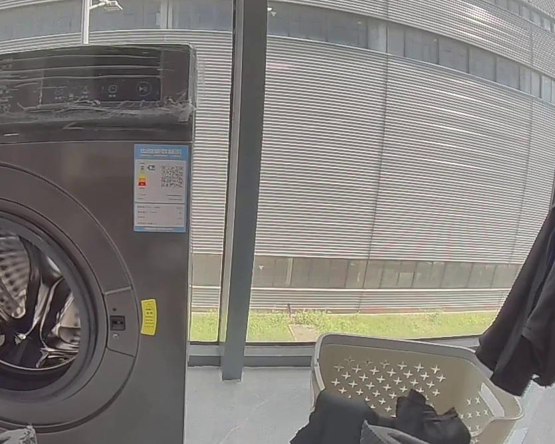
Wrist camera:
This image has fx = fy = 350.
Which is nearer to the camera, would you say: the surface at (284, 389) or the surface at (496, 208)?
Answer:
surface at (284, 389)
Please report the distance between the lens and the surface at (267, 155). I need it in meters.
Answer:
1.09
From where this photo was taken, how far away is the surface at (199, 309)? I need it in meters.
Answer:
1.13
